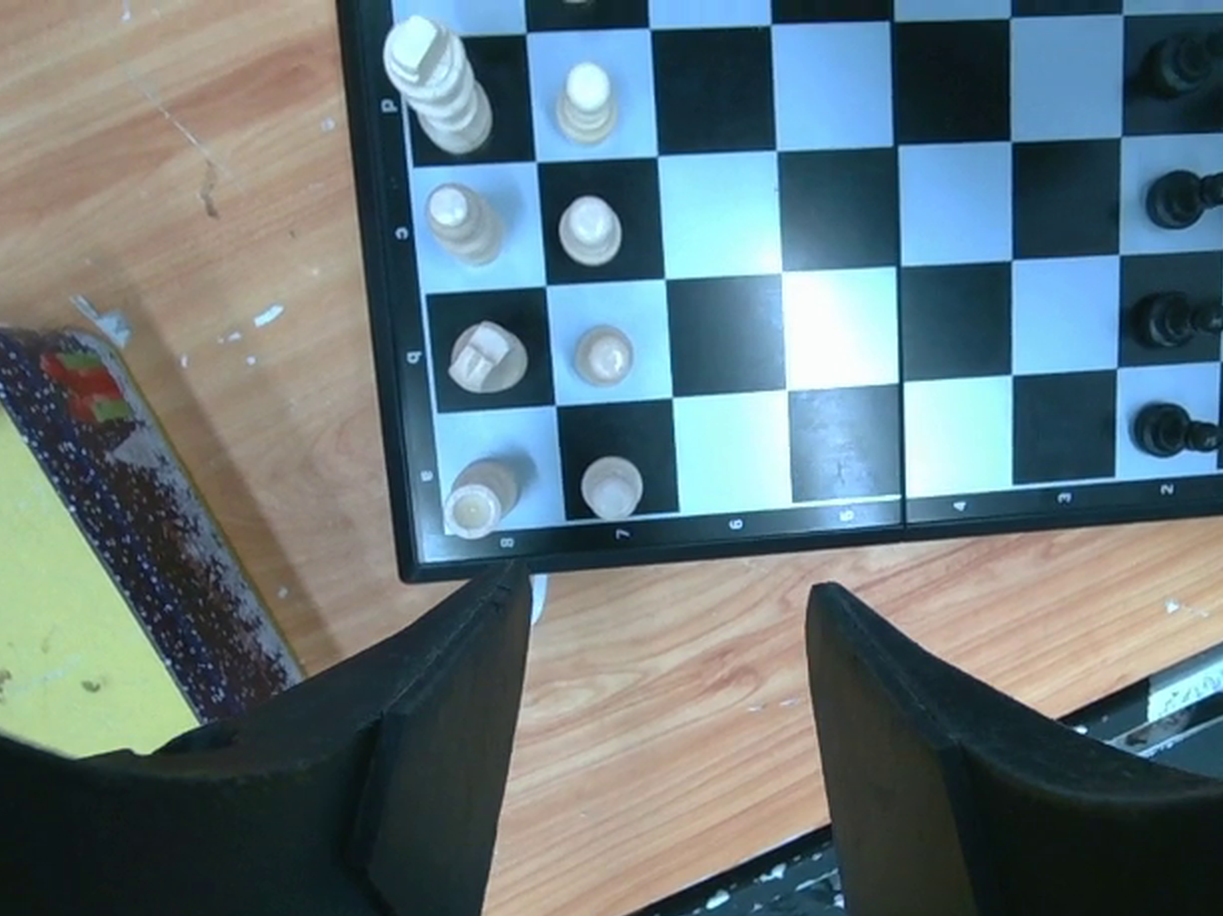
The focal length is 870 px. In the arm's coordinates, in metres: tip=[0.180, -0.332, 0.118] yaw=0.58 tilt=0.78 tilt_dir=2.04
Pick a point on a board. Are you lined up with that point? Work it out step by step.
Board: pixel (874, 170)
Where the gripper would land if lowered straight down: (636, 523)
Error right in the picture ≈ 0.062 m
Error up in the picture ≈ 0.095 m
Picture right, in the arm's axes = (cos(yaw), sin(yaw)) = (cos(0.58), sin(0.58)) = (0.836, 0.548)
Picture up, in the arm's axes = (-sin(yaw), cos(yaw)) = (-0.548, 0.836)
Move = error right · picture right + error up · picture up = 0.062 · (0.836, 0.548) + 0.095 · (-0.548, 0.836) = (0.000, 0.113) m
Target = tip + move = (0.180, -0.332) + (0.000, 0.113) = (0.180, -0.219) m
Length of the move = √(0.000² + 0.113²) = 0.113 m
Lined up (within 0.02 m)? 0.113 ≥ 0.02, so no
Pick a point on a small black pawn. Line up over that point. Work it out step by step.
Small black pawn: pixel (1174, 318)
Where the gripper would land if lowered straight down: (636, 523)
Error right in the picture ≈ 0.147 m
Error up in the picture ≈ 0.058 m
Picture right, in the arm's axes = (cos(yaw), sin(yaw)) = (cos(0.58), sin(0.58)) = (0.836, 0.548)
Picture up, in the arm's axes = (-sin(yaw), cos(yaw)) = (-0.548, 0.836)
Move = error right · picture right + error up · picture up = 0.147 · (0.836, 0.548) + 0.058 · (-0.548, 0.836) = (0.091, 0.129) m
Target = tip + move = (0.180, -0.332) + (0.091, 0.129) = (0.271, -0.203) m
Length of the move = √(0.091² + 0.129²) = 0.158 m
Already lined up (within 0.02 m)? 0.158 ≥ 0.02, so no
